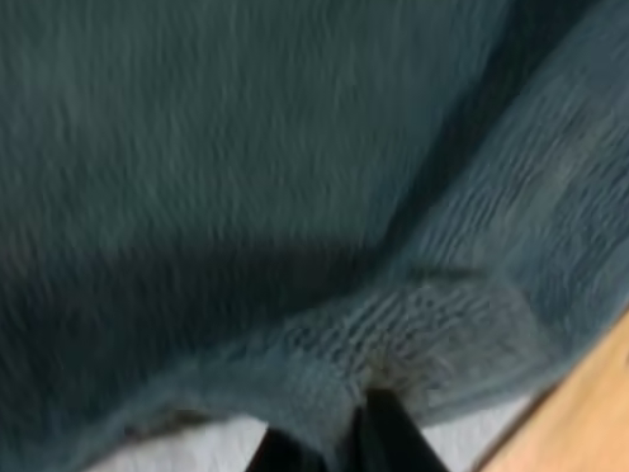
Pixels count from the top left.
lens-to-point at (553, 457) distance:
0.24 meters
the point at (231, 275) observed depth:
0.12 meters
depth to the point at (121, 98):
0.10 meters
the point at (263, 275) camera range:
0.12 meters
depth of the point at (48, 111):
0.10 meters
